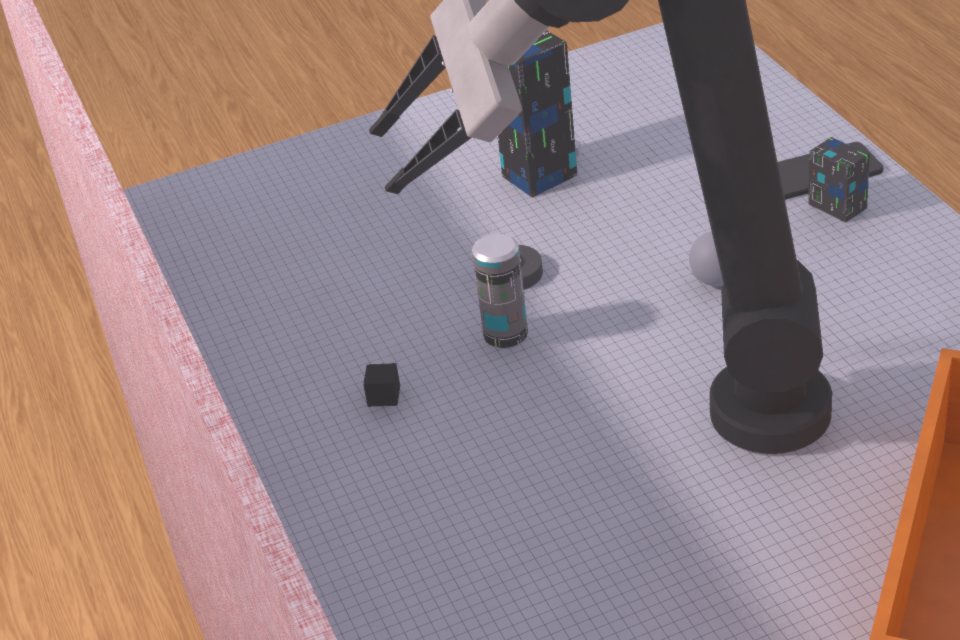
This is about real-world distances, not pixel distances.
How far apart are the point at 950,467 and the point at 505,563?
47.2cm

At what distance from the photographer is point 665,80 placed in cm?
240.3

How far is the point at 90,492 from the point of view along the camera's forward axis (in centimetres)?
299.0

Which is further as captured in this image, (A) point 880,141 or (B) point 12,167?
(B) point 12,167

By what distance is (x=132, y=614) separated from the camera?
9.030 ft

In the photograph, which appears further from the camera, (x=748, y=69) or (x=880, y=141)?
(x=880, y=141)

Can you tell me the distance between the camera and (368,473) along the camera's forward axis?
1834 millimetres

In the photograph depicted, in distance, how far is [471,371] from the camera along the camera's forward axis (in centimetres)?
194.9

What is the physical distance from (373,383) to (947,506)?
633 millimetres

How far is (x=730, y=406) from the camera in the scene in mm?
1806

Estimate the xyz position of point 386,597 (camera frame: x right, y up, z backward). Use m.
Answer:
(-0.094, -0.278, -1.691)

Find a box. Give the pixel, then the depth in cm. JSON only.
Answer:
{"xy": [541, 121], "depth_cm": 215.2}

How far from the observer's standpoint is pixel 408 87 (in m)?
1.660

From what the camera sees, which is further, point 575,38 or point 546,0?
point 575,38

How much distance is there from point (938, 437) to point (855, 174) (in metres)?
0.476

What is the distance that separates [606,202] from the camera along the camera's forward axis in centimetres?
218.4

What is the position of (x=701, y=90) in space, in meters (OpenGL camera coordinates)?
(0.203, 0.211, -1.551)

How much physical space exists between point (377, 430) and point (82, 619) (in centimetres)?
108.3
